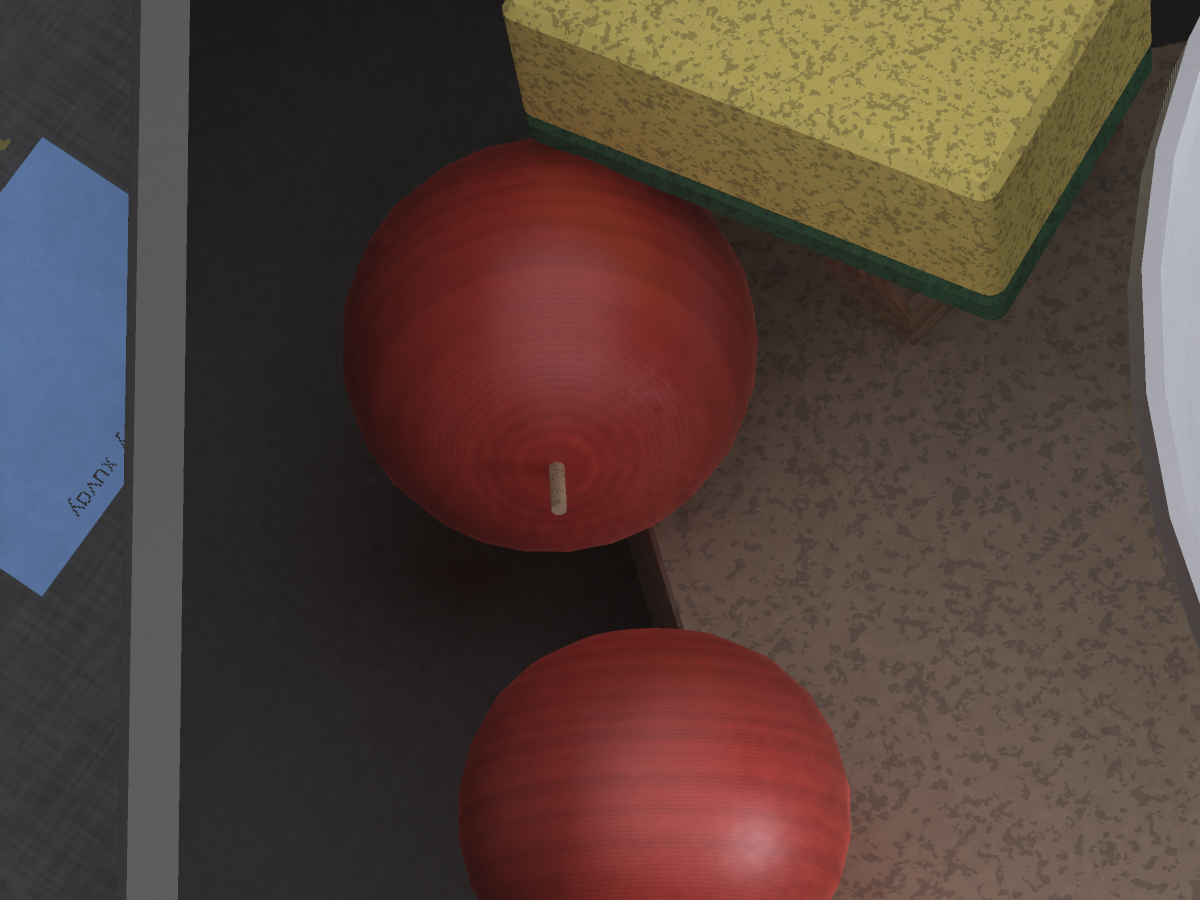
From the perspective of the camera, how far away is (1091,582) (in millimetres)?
792

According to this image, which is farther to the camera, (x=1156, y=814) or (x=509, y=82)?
(x=509, y=82)

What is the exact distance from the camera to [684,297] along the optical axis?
763 mm

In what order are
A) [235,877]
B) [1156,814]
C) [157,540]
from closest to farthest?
[157,540] → [1156,814] → [235,877]

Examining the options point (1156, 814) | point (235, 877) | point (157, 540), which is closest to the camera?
point (157, 540)

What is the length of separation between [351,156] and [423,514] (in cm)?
6.9

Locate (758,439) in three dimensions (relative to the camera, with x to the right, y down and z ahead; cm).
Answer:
(2.7, -0.2, 81.1)

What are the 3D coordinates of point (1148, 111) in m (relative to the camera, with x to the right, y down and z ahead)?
(0.097, -0.060, 0.843)

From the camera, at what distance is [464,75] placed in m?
0.886

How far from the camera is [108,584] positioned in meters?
0.856

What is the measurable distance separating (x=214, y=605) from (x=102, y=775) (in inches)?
1.43

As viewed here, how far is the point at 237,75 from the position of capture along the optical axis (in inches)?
34.71

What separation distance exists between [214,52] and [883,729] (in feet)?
0.644

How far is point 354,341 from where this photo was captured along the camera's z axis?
0.775 meters

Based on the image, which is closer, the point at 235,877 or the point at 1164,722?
the point at 1164,722

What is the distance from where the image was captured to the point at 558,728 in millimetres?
723

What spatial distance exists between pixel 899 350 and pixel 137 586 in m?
0.222

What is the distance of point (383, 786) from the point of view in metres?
0.848

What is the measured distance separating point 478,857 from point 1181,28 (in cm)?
25.7

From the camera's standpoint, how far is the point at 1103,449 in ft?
2.645

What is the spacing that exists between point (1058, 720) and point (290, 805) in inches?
5.78

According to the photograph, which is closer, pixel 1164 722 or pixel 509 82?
pixel 1164 722

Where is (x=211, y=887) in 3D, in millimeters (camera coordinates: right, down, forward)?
(-68, 77, 840)
